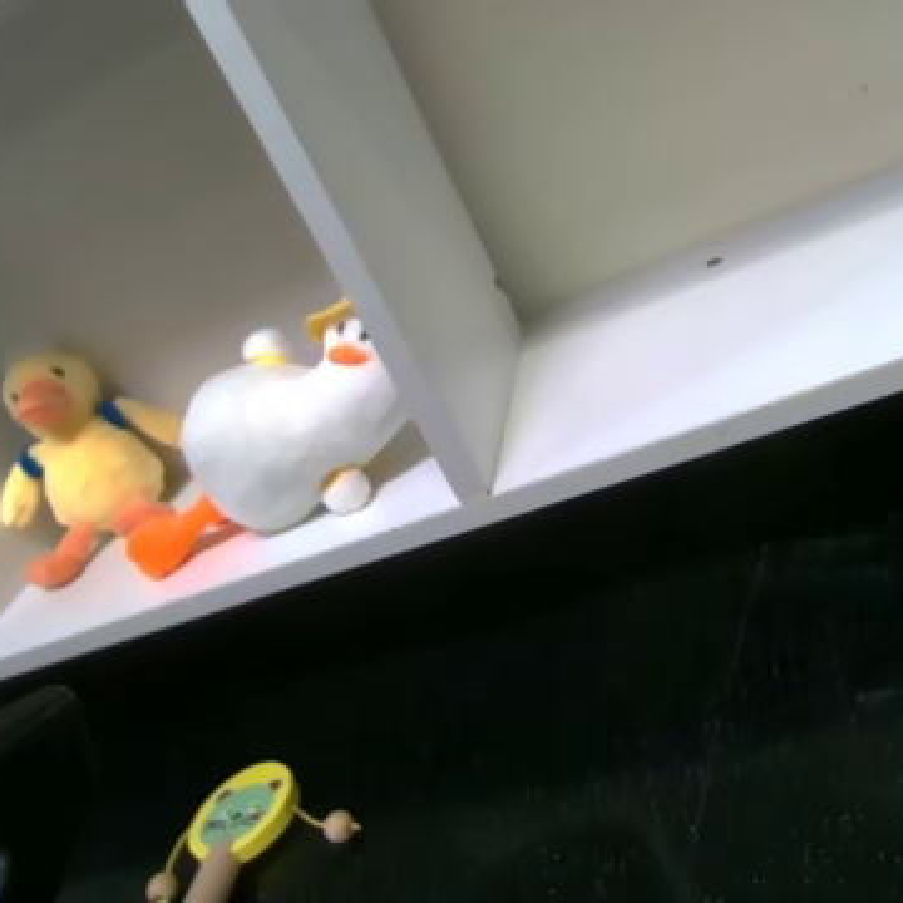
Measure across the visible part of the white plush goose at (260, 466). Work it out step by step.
Real size: about 7.5 cm
Edges: (224, 371), (284, 528)
Size in the image = sqrt((284 - 224)^2 + (528 - 371)^2) = 168 px
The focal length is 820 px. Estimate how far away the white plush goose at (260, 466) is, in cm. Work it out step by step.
Distance = focal length * real size / size in the image = 820 * 7.5 / 168 = 36.6 cm
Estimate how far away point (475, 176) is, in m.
0.45
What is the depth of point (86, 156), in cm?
44.2
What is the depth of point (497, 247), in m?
0.47
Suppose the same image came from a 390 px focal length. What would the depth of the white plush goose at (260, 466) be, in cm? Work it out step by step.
Distance = focal length * real size / size in the image = 390 * 7.5 / 168 = 17.4 cm
